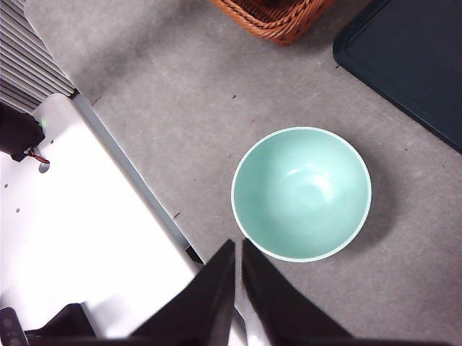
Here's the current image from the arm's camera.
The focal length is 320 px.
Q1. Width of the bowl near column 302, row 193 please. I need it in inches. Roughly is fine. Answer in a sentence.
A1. The physical width of the bowl near column 302, row 193 comes out to 5 inches.

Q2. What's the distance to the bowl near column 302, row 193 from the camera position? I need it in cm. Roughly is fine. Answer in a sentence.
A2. The bowl near column 302, row 193 is at a depth of 33 centimeters.

